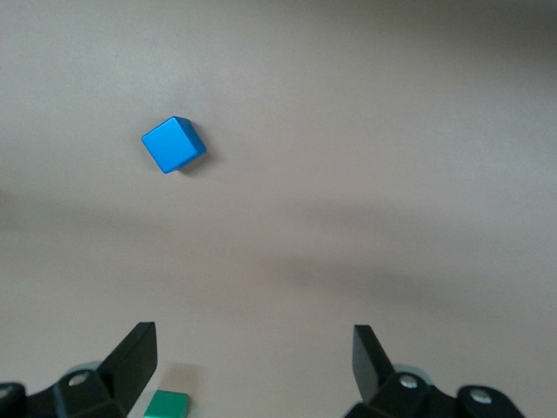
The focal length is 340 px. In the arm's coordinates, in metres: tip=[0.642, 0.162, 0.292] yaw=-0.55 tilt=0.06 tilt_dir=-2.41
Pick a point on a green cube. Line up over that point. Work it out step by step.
Green cube: pixel (167, 404)
Spot straight below the gripper: (274, 215)
Gap right in the picture ~ -0.161 m
Gap up in the picture ~ -0.279 m
Picture right, in the arm's axes = (cos(yaw), sin(yaw)) = (cos(-0.55), sin(-0.55)) = (0.853, -0.523)
Picture up, in the arm's axes = (-sin(yaw), cos(yaw)) = (0.523, 0.853)
Move = gap right * picture right + gap up * picture up = -0.161 * (0.853, -0.523) + (-0.279) * (0.523, 0.853) = (-0.283, -0.154) m
New position = tip + move = (0.642, 0.162) + (-0.283, -0.154) = (0.359, 0.008) m
Distance to move = sqrt((-0.283)**2 + (-0.154)**2) = 0.322 m
Lined up to begin with (within 0.02 m)? 0.322 >= 0.02, so no
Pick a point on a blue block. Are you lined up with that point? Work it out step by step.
Blue block: pixel (175, 144)
Spot straight below the gripper: (274, 215)
Gap right in the picture ~ -0.113 m
Gap up in the picture ~ 0.096 m
Picture right, in the arm's axes = (cos(yaw), sin(yaw)) = (cos(-0.55), sin(-0.55)) = (0.853, -0.523)
Picture up, in the arm's axes = (-sin(yaw), cos(yaw)) = (0.523, 0.853)
Move = gap right * picture right + gap up * picture up = -0.113 * (0.853, -0.523) + 0.096 * (0.523, 0.853) = (-0.046, 0.141) m
New position = tip + move = (0.642, 0.162) + (-0.046, 0.141) = (0.596, 0.303) m
Distance to move = sqrt((-0.046)**2 + 0.141**2) = 0.148 m
Lined up (within 0.02 m)? 0.148 >= 0.02, so no
